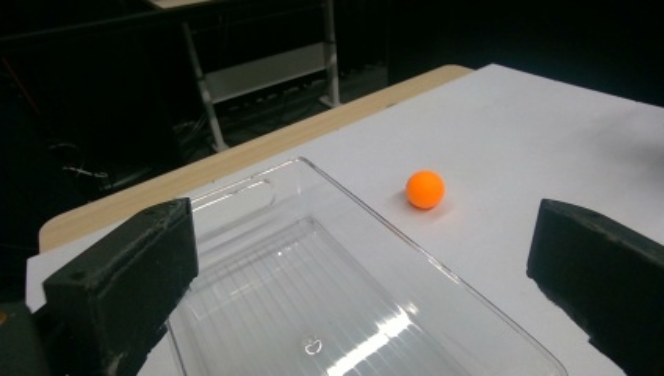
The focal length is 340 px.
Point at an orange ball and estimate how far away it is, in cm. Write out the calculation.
Pixel: (425, 187)
Edge pixels: (411, 203), (439, 175)
Size in the image = sqrt((439 - 411)^2 + (203 - 175)^2) = 40 px
Real size ≈ 4.1 cm
Depth = focal length * real size / size in the image = 340 * 4.1 / 40 = 34.8 cm
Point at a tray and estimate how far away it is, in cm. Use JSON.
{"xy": [321, 298], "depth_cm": 29.5}
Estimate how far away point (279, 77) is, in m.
1.877
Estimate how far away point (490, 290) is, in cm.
29.3
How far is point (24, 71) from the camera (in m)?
1.143
